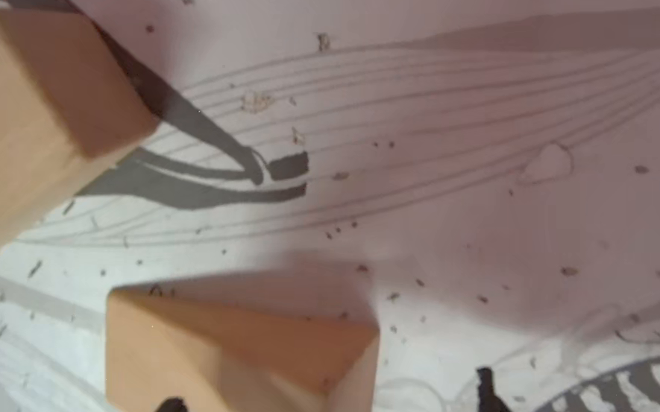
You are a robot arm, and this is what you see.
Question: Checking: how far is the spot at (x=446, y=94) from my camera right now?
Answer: 0.104 meters

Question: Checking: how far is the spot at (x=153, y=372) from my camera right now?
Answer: 0.120 meters

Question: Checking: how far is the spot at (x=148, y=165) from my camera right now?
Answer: 0.115 meters

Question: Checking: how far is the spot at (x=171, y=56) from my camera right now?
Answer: 0.107 meters

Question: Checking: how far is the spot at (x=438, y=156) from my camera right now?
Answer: 0.108 meters

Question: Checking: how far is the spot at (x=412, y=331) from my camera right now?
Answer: 0.120 meters

